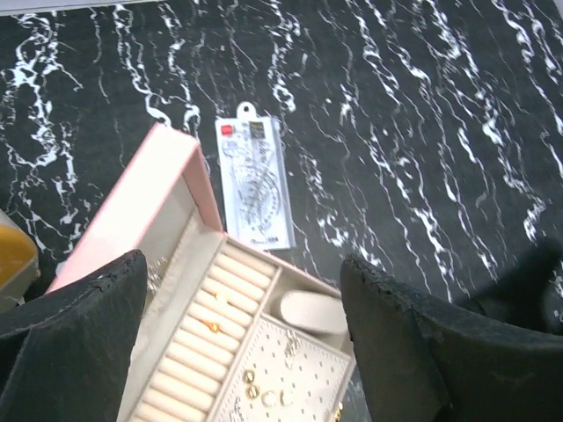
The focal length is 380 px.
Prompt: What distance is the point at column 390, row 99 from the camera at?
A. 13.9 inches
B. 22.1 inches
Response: B.

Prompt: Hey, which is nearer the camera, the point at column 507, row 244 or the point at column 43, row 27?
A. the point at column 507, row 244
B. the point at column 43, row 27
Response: B.

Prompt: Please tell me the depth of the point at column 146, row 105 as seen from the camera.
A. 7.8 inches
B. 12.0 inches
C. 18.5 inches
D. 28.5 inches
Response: C.

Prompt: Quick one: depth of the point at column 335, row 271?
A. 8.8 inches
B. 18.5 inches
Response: B.

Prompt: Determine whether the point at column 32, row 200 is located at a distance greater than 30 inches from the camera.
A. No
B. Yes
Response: A.

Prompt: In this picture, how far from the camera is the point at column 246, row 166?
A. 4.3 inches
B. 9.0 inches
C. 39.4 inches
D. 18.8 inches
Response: D.

